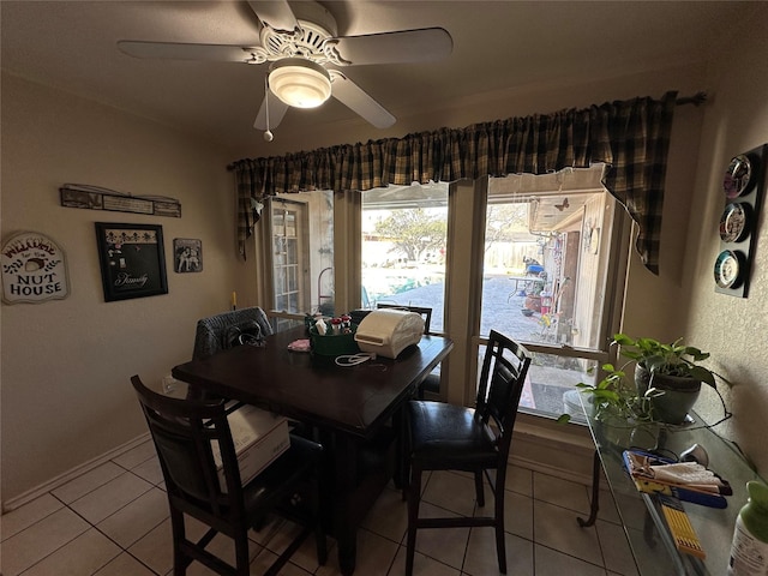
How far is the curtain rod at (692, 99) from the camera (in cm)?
150.6
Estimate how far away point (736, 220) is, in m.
1.214
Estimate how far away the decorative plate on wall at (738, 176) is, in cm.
120.8
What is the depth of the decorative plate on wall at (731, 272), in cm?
124.0
